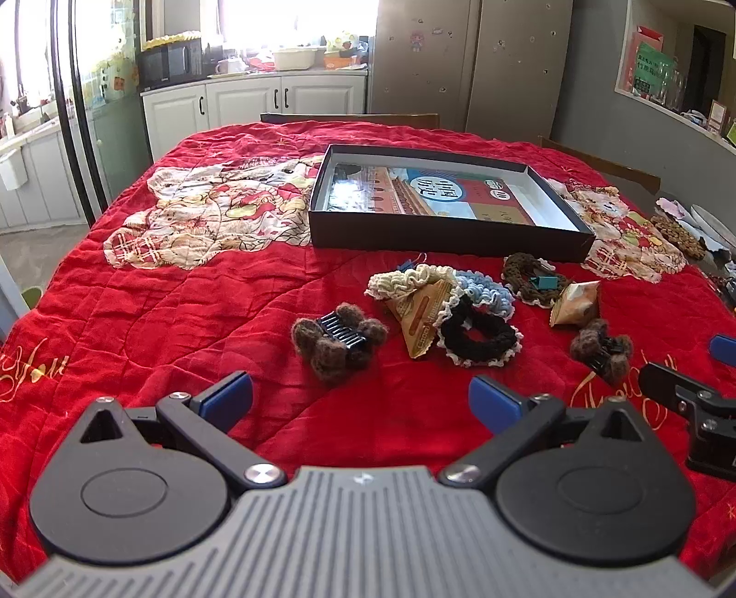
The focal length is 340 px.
[request] The triangular packet near (421, 318) closer than 300 mm to the lens?
Options: Yes | No
[reply] Yes
[request] between the open dark box near (442, 230) and point (323, 91) which is further from camera
Options: point (323, 91) | the open dark box near (442, 230)
[reply] point (323, 91)
[request] Measure the red quilt near (161, 322) to the open dark box near (442, 230), straight line.
Options: 272 mm | 411 mm
[reply] 272 mm
